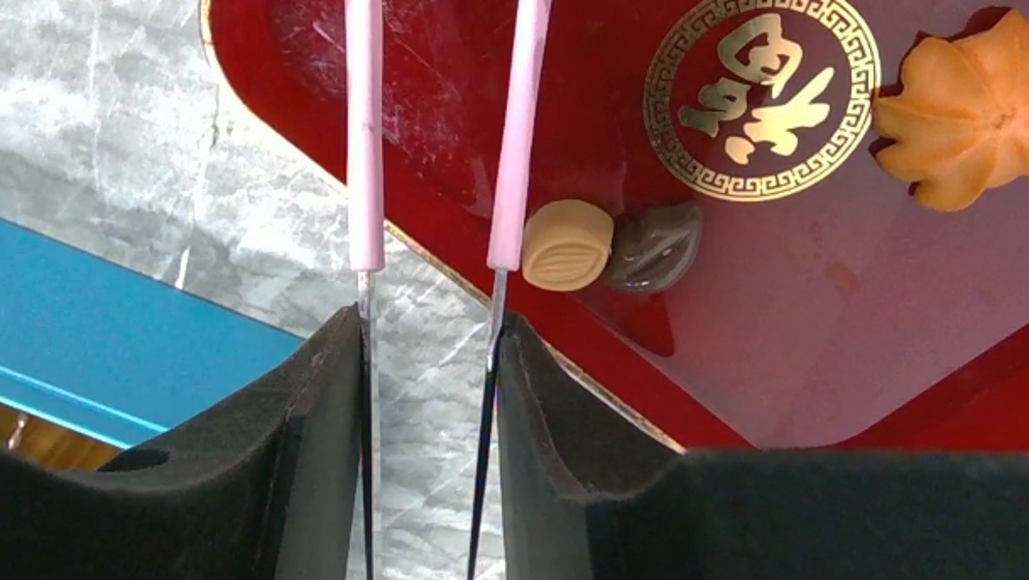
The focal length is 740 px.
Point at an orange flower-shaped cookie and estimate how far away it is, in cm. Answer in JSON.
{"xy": [980, 109], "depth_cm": 16.1}
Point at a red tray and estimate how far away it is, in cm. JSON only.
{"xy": [871, 322], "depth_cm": 20.2}
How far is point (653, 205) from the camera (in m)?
0.19
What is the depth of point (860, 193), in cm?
18.6
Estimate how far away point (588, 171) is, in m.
0.19
